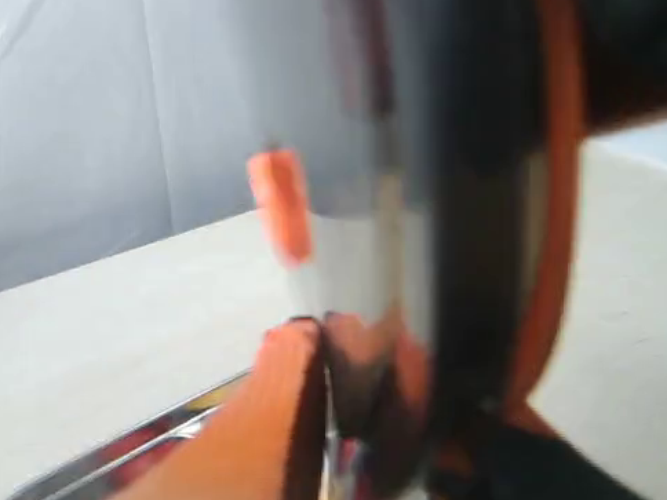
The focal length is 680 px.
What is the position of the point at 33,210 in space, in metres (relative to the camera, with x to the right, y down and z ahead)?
(-0.291, -0.040, 0.679)

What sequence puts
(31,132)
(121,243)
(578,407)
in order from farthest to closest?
1. (121,243)
2. (31,132)
3. (578,407)

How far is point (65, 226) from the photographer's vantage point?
70.4 cm

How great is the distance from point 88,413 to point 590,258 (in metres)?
0.470

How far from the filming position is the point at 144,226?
0.751m

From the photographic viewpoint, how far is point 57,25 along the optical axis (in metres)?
0.615

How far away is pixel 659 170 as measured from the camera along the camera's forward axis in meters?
0.855

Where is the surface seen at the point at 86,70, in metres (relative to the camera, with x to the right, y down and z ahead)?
(-0.234, -0.170, 0.646)

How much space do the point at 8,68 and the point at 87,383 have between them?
0.966 ft

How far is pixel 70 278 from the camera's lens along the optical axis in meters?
0.633

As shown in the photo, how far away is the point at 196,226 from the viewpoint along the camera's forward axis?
2.584ft

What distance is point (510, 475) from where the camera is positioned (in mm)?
72

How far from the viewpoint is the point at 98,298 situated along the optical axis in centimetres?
60.8

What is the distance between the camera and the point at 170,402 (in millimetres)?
505

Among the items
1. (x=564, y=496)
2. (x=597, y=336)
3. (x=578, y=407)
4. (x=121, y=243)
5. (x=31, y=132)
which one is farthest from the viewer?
(x=121, y=243)

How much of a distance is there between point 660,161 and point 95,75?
692 millimetres

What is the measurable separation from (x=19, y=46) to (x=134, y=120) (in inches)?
4.91

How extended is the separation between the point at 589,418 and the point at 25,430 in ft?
1.269

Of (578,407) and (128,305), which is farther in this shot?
(128,305)

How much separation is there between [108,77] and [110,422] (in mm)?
337

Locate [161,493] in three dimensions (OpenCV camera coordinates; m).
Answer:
(-0.017, 0.024, 0.071)

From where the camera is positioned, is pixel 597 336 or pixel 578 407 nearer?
pixel 578 407

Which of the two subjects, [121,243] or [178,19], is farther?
[121,243]
